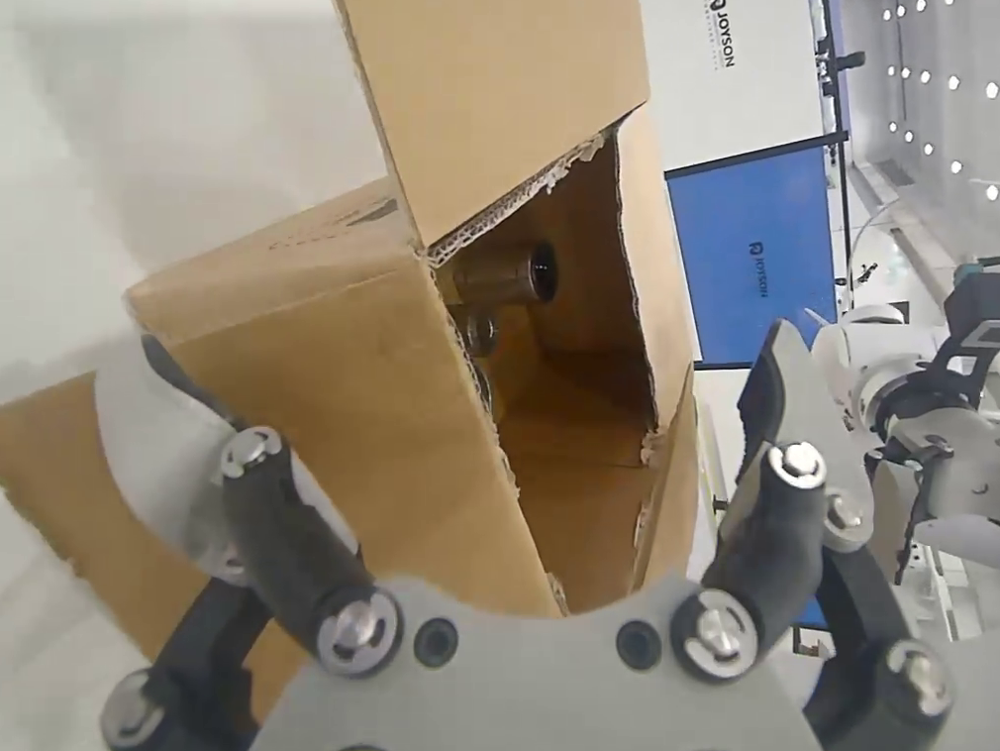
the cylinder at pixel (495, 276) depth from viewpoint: 36.3cm
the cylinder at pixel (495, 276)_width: 4.4cm
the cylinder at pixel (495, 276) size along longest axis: 8.3cm
